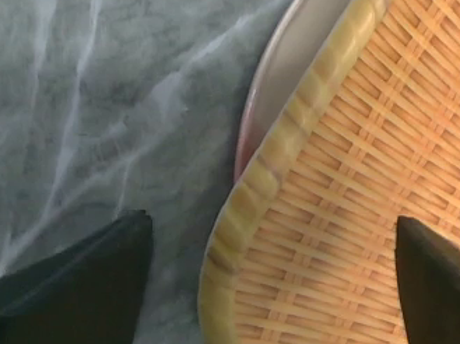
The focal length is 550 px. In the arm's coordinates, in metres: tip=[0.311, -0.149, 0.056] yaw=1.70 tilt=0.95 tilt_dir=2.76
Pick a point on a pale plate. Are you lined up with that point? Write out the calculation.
Pale plate: pixel (297, 32)
Where the gripper would land if lowered vertically: (250, 218)
Gap right in the image ≈ 0.033 m
Gap up in the image ≈ 0.059 m
Image right, in the arm's axes = (cos(yaw), sin(yaw)) = (cos(1.70), sin(1.70)) = (-0.129, 0.992)
Image up, in the arm's axes = (-sin(yaw), cos(yaw)) = (-0.992, -0.129)
Move = gap right · image right + gap up · image up = 0.033 · (-0.129, 0.992) + 0.059 · (-0.992, -0.129) = (-0.063, 0.025) m
New position = tip + move = (0.311, -0.149) + (-0.063, 0.025) = (0.248, -0.124) m
Distance to move = √((-0.063)² + 0.025²) = 0.068 m
Lined up (within 0.02 m)? 0.068 ≥ 0.02, so no
